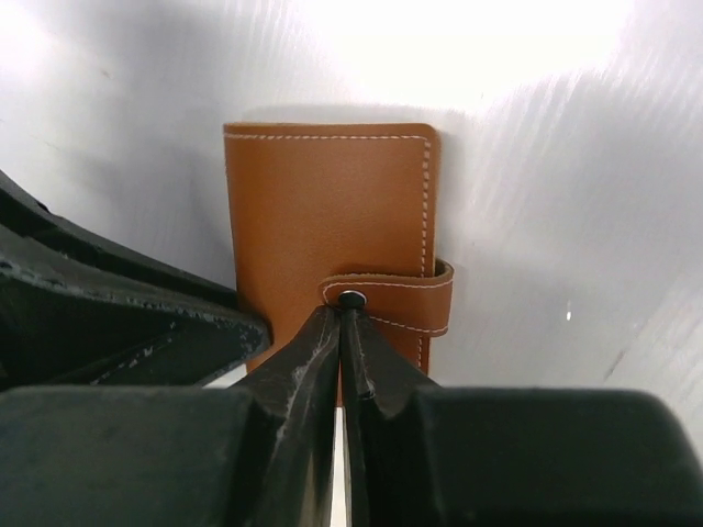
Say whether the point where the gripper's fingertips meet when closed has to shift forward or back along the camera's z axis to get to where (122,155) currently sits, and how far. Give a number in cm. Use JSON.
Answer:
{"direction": "forward", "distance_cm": 3.5}

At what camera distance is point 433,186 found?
129 millimetres

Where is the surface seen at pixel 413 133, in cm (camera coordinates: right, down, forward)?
(1.9, -3.7, 12.5)

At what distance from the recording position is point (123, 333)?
13.0 centimetres

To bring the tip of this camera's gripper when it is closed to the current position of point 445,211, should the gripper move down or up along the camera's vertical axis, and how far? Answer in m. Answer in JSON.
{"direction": "up", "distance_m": 0.035}

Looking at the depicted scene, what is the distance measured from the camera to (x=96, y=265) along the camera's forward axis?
0.146 m

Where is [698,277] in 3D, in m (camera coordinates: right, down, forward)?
(0.101, 0.005, 0.123)

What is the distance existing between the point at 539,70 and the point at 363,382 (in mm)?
101

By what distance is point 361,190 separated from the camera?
0.444ft

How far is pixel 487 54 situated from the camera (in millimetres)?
124

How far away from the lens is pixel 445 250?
147 millimetres

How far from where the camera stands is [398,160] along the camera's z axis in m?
0.129

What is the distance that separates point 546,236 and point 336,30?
0.093m

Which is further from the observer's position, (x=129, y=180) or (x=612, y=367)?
(x=129, y=180)

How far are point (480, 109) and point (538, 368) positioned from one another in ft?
0.292

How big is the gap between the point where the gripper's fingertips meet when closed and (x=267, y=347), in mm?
37

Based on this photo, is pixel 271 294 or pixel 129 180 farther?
pixel 129 180

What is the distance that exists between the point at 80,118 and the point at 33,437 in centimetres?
19.6

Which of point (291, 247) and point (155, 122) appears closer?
point (291, 247)

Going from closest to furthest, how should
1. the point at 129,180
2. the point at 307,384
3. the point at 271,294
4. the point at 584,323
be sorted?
1. the point at 307,384
2. the point at 584,323
3. the point at 271,294
4. the point at 129,180

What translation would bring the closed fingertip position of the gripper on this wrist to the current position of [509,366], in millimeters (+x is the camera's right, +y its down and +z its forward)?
(59, 19, 3)

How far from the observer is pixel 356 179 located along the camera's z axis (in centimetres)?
13.4

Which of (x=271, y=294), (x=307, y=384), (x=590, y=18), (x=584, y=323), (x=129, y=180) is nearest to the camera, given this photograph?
(x=307, y=384)

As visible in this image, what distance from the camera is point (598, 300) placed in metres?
0.135

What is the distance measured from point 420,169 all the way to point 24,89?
0.186 meters

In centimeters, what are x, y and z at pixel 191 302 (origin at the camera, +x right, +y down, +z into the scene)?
(-5.2, 1.4, 14.3)

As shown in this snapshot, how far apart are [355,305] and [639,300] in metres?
0.088
